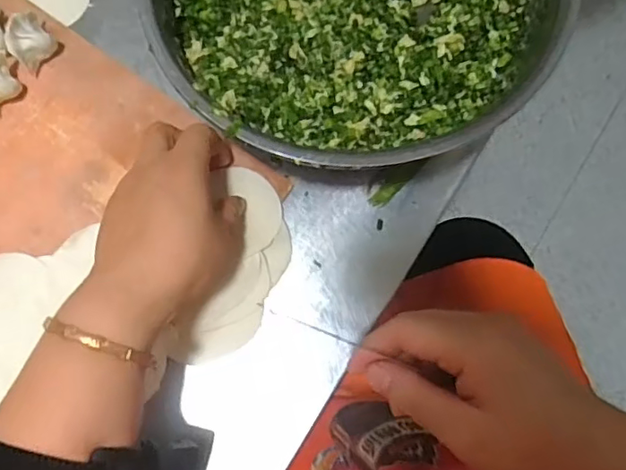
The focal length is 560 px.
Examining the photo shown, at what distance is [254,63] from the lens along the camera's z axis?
390 mm

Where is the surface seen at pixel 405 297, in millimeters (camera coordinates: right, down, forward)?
(98, 67, 645)

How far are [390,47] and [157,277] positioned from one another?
24.8cm

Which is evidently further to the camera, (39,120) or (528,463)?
(39,120)

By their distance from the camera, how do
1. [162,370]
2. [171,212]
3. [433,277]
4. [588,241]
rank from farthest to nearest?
[588,241], [433,277], [162,370], [171,212]

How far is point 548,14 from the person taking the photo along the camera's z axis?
369 millimetres

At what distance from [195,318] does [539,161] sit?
884 mm

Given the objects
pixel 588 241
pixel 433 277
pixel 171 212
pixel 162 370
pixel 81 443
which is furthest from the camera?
pixel 588 241

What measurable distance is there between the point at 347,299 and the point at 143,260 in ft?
0.546

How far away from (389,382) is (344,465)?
0.131 meters

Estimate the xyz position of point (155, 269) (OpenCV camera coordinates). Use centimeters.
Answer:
(-8.5, 1.8, 29.7)

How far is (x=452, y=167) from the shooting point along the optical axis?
425 millimetres

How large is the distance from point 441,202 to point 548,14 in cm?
14.2

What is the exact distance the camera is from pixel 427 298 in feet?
2.081

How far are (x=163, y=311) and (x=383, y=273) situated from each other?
0.181m

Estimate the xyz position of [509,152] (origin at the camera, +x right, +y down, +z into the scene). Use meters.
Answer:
(0.360, -0.157, 1.091)

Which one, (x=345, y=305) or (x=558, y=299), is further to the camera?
(x=558, y=299)

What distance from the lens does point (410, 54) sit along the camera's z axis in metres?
0.415

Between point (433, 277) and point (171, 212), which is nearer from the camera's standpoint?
point (171, 212)

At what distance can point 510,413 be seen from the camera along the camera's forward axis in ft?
0.902

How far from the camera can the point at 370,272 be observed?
0.422 m

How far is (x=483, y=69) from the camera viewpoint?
1.377 feet

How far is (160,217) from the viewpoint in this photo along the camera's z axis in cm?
31.2
